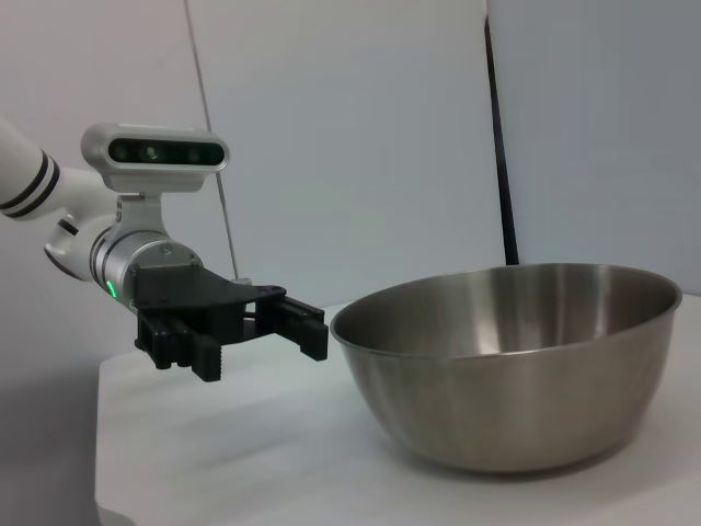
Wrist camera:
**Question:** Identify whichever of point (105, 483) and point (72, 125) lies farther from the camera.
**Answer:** Point (72, 125)

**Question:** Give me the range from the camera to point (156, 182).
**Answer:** About 45.2 cm

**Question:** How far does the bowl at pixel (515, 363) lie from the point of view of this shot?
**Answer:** About 36.7 cm

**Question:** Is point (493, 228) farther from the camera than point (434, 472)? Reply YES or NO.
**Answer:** YES

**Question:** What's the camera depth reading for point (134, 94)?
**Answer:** About 78.4 cm

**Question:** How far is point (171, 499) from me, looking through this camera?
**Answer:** About 46.4 cm

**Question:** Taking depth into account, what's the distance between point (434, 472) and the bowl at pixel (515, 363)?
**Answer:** About 12.2 cm

